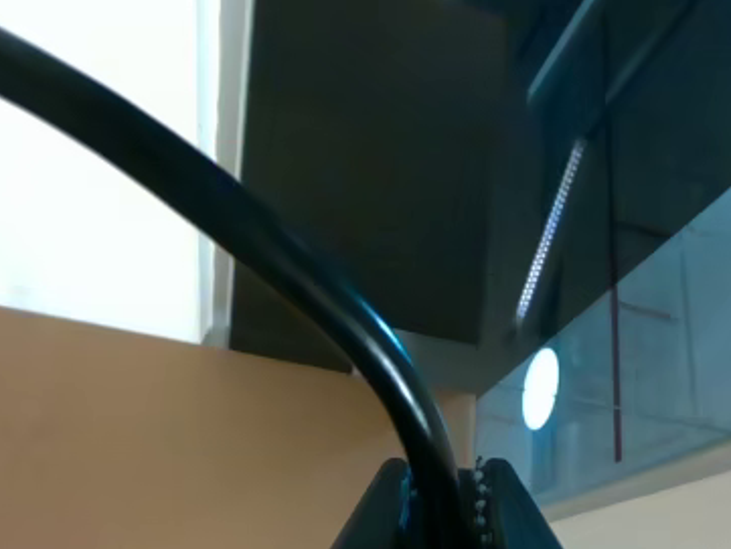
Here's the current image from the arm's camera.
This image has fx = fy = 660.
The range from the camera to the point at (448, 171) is six hundred thirty-two millimetres.
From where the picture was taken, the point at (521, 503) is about seventy-six millimetres away.
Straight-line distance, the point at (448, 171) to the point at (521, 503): five hundred seventy-three millimetres.
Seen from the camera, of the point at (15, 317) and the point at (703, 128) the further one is the point at (15, 317).
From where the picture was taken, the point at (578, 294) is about eight hundred two millimetres away.
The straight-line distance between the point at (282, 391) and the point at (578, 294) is four hundred forty millimetres.
